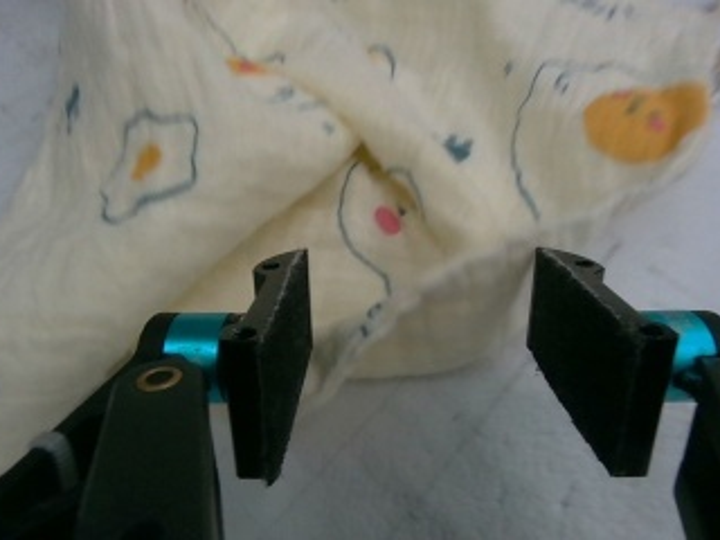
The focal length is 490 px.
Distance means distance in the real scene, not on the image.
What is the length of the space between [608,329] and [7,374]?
0.113 metres

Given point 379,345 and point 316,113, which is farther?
point 316,113

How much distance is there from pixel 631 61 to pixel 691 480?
0.126 meters

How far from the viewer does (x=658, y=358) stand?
0.216ft

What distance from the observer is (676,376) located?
0.230 feet

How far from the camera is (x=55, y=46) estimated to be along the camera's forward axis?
0.201m

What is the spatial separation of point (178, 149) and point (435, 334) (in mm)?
78

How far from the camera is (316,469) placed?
4.37 inches

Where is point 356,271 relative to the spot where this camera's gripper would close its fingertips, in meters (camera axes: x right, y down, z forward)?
(-0.012, -0.006, 0.009)

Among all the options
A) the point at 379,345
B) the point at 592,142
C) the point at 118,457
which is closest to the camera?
the point at 118,457

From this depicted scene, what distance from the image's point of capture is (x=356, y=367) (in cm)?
10.6

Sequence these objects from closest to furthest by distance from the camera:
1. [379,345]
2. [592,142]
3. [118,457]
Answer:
[118,457] → [379,345] → [592,142]

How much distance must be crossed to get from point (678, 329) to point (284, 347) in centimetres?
6.1

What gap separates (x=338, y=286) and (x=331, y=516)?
51 mm

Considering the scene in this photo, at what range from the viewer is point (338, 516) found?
0.106 m

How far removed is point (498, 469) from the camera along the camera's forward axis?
11.0 centimetres

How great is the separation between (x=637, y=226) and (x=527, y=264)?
6.2cm

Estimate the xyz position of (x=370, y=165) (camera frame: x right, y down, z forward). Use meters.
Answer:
(0.003, -0.030, 0.139)

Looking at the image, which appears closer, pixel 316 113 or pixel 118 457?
pixel 118 457

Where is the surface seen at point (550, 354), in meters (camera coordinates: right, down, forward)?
(0.036, 0.016, 0.091)

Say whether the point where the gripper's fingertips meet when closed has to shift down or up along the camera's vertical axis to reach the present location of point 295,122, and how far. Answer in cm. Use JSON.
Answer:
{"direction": "up", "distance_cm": 4.5}

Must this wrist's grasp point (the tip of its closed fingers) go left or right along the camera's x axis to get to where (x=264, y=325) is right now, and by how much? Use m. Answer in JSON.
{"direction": "left", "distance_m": 0.025}

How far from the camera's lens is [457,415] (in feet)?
0.382

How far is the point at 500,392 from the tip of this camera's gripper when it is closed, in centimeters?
3.4

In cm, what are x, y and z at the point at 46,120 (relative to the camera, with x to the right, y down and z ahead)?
(-11.2, -5.3, 17.5)

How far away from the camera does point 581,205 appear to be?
0.409 ft

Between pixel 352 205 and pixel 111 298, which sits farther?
pixel 352 205
